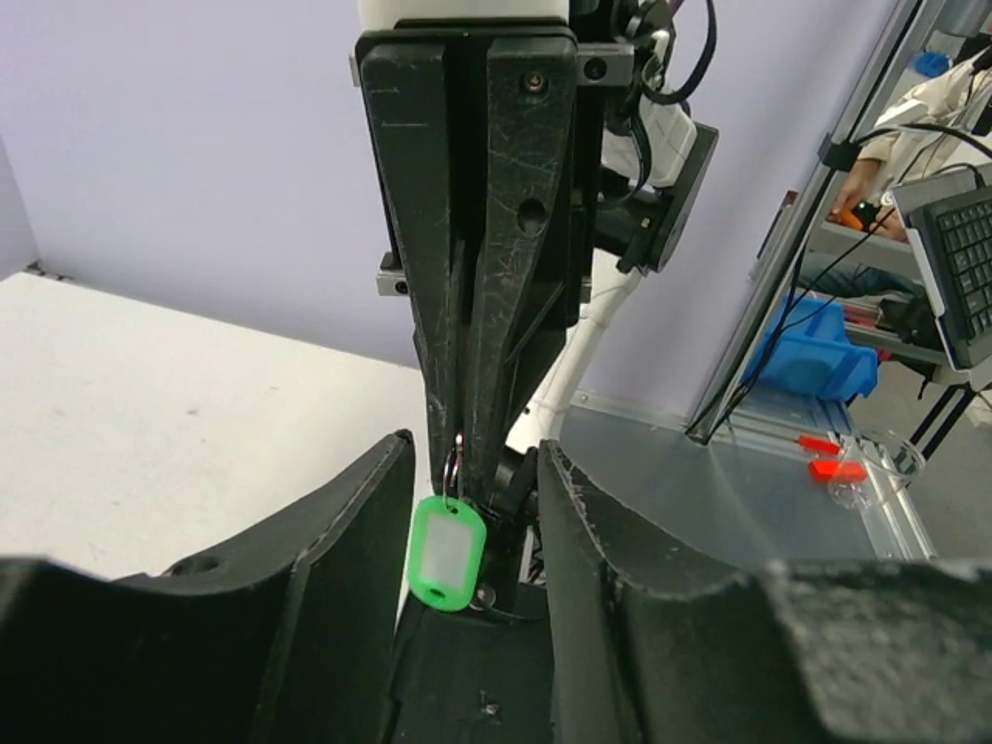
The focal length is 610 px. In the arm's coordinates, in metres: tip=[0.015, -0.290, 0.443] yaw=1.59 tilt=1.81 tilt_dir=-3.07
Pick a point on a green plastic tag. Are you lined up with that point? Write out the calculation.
Green plastic tag: at (450, 527)
Where the gripper would land if it went straight down: (449, 547)
Gap right in the image ~ -0.001 m
Gap up in the image ~ 0.004 m
Image right, in the arm's axes = (cos(yaw), sin(yaw)) = (cos(1.59), sin(1.59)) = (-0.019, 1.000)
Image up, in the arm's axes = (-sin(yaw), cos(yaw)) = (-1.000, -0.019)
Move = gap right * image right + gap up * image up = -0.001 * (-0.019, 1.000) + 0.004 * (-1.000, -0.019) = (-0.004, -0.001) m
Goal = tip + move = (0.015, -0.290) + (-0.004, -0.001) = (0.011, -0.291) m
Length of the move = sqrt((-0.004)**2 + (-0.001)**2) = 0.004 m
Lined up (within 0.02 m)? 0.004 < 0.02, so yes
